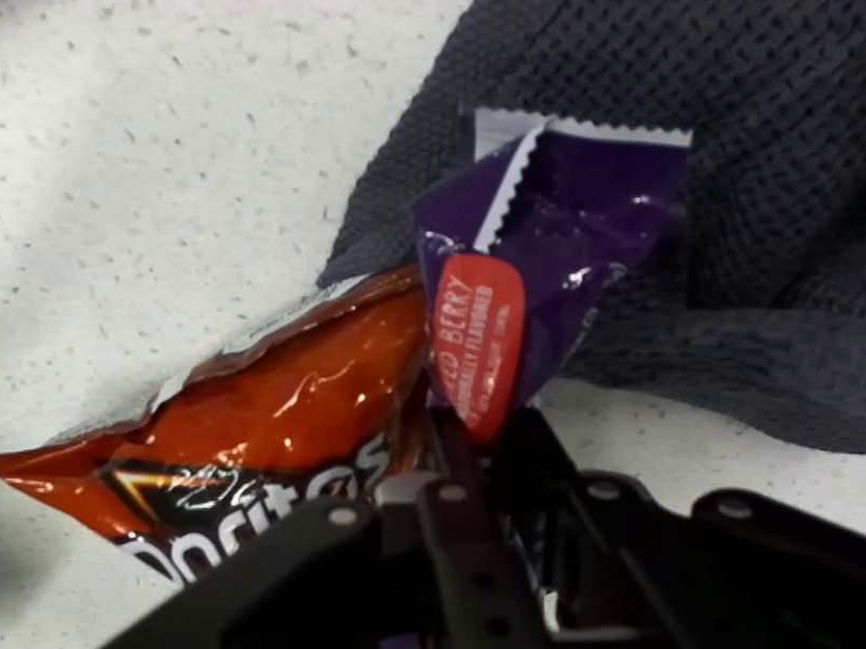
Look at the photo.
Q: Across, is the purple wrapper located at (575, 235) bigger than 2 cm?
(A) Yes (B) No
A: (A)
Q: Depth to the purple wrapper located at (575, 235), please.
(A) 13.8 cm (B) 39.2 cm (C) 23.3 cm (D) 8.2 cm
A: (A)
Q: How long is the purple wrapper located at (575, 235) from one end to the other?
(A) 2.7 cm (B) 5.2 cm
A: (B)
